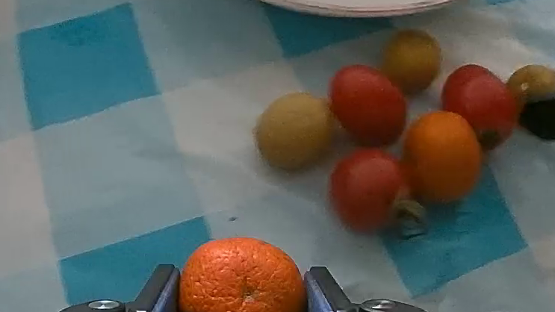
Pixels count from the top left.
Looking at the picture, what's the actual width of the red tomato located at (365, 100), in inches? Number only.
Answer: 1.3
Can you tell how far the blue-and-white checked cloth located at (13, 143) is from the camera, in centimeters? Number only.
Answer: 21.2
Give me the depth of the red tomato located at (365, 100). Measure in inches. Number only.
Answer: 7.7
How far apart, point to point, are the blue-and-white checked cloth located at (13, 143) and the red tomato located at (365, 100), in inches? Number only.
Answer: 5.4
